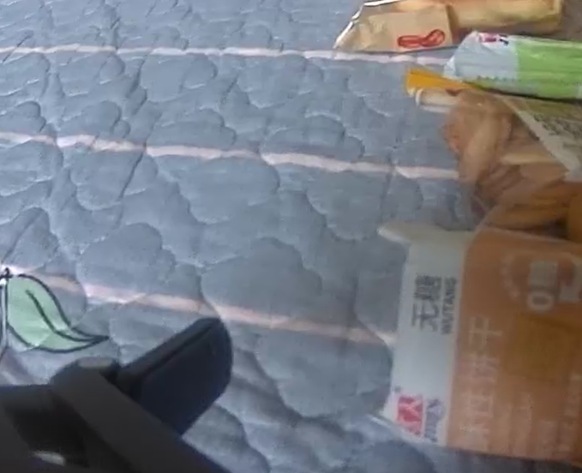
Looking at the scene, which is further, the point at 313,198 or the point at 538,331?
the point at 313,198

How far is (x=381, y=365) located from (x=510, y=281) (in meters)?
0.055

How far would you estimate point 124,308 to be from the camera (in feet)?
0.643

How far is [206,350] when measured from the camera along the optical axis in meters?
0.125

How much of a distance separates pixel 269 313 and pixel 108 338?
0.051m

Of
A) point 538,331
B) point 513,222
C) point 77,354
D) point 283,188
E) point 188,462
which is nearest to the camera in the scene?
point 188,462

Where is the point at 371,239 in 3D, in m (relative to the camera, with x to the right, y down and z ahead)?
(0.025, 0.001, 0.196)

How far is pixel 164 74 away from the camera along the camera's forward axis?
0.895 ft

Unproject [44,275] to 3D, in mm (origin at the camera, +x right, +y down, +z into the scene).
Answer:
(-86, 15, 210)

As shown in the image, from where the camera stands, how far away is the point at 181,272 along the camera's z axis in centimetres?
20.0

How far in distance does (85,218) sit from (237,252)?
0.062m

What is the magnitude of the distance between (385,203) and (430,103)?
0.037 meters

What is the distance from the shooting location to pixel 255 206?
0.213 meters

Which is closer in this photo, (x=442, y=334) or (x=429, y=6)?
(x=442, y=334)

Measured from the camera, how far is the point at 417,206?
0.201 metres

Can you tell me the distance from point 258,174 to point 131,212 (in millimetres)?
47

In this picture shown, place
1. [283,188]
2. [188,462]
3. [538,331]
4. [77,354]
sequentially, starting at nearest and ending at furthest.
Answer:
[188,462]
[538,331]
[77,354]
[283,188]

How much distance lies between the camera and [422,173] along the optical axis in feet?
0.687

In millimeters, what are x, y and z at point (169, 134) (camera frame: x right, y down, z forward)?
(-48, -38, 244)

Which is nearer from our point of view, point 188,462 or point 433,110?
point 188,462

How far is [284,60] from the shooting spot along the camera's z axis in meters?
0.264

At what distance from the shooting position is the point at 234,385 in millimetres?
172

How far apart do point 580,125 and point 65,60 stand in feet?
0.787
